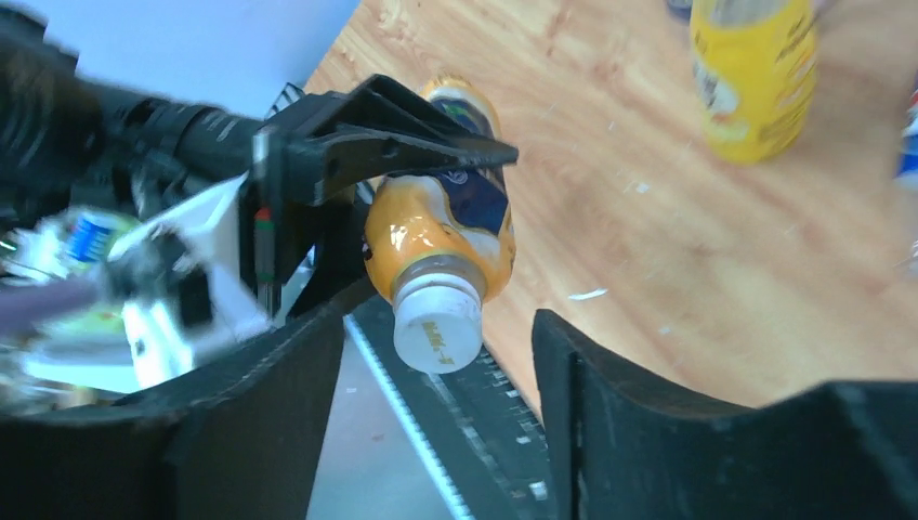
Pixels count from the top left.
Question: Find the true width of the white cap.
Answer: Approximately 2.9 centimeters.

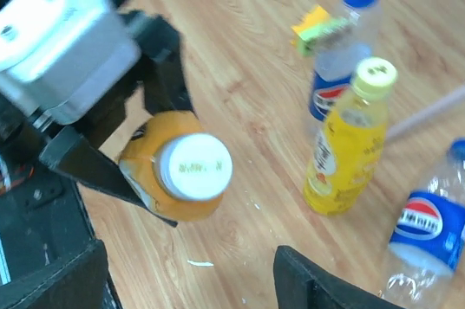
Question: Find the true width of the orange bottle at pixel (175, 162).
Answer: Approximately 6.1 centimeters.

